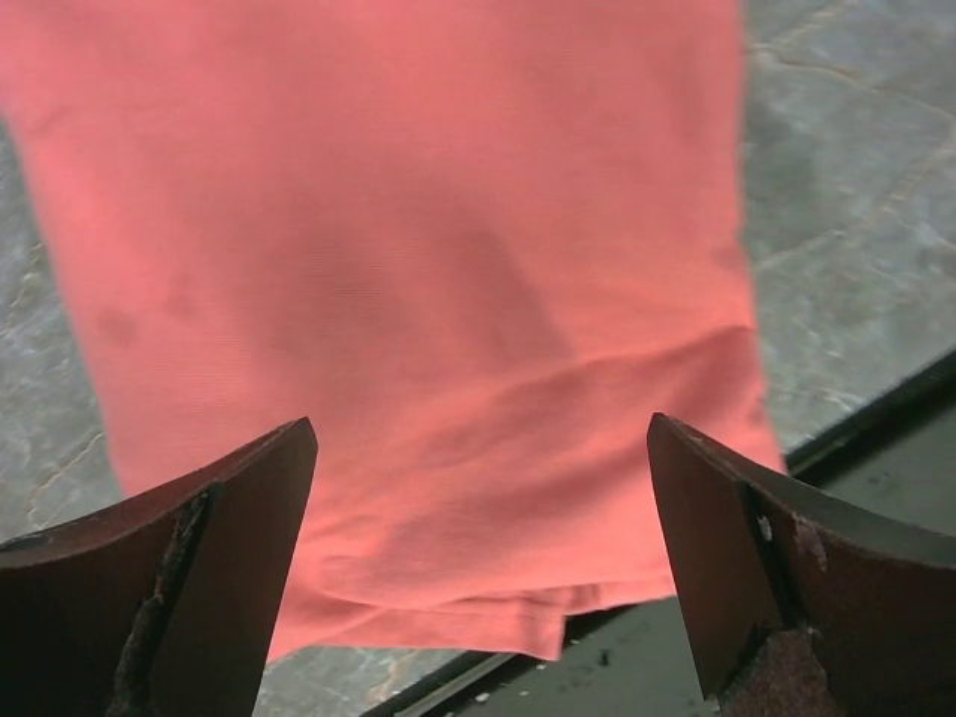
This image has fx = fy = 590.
How far in the gripper's pointing direction does the cloth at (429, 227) lie beyond the fingertips?
=> Roughly 75mm.
Estimate how far the cloth sits to the left or right of the gripper tips.
=> Left 17mm.
